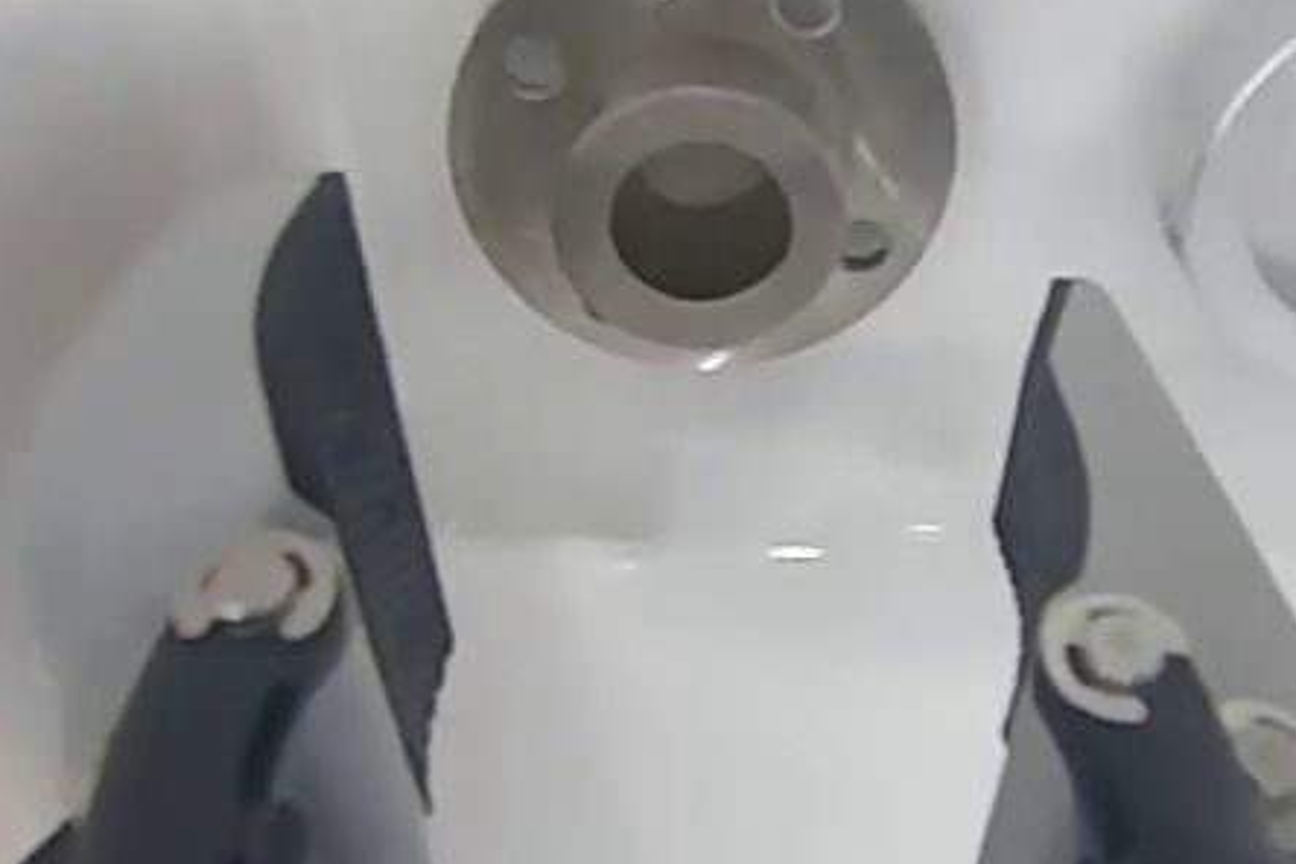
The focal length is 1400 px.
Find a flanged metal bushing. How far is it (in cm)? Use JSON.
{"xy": [702, 115], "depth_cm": 14.5}
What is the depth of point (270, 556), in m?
0.097
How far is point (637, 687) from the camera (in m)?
0.216
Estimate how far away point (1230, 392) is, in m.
0.180
